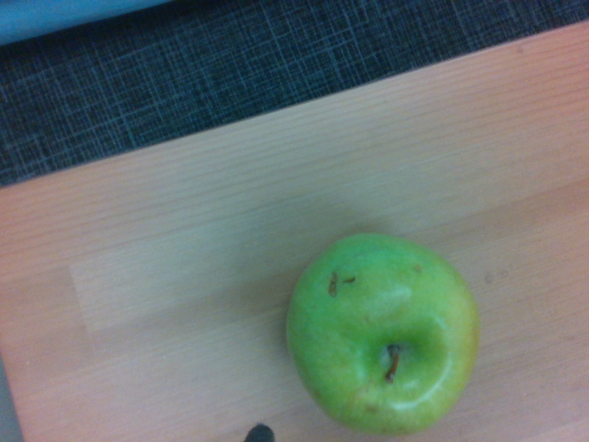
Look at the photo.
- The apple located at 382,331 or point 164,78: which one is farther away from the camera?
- point 164,78
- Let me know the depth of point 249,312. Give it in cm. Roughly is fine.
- about 21 cm
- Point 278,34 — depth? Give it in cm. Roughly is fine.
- about 64 cm
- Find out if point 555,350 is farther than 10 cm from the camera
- yes
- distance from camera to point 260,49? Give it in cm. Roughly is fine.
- about 64 cm
